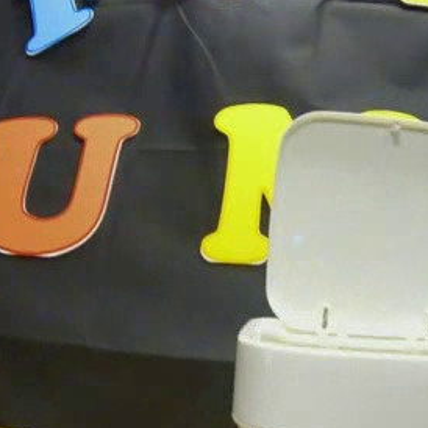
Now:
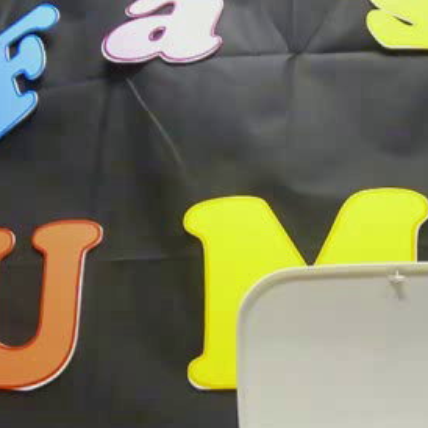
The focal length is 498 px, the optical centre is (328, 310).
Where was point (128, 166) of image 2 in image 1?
[169, 75]
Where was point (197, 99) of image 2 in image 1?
[237, 26]
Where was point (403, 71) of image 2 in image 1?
[417, 23]
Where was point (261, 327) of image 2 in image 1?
[294, 153]
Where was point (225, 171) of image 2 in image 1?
[255, 84]
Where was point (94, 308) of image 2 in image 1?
[123, 187]
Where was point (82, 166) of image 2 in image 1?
[126, 72]
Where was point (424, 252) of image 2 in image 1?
hidden
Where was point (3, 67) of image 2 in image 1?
out of view
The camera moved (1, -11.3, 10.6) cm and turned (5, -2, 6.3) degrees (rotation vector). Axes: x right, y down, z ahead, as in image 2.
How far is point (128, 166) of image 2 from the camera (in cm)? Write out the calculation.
Same point in image 1: (169, 75)
Lens distortion: too large to triangulate
Depth ≈ 66.9 cm
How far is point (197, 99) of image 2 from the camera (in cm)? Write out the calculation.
Same point in image 1: (237, 26)
Lens distortion: too large to triangulate
Depth ≈ 68.0 cm
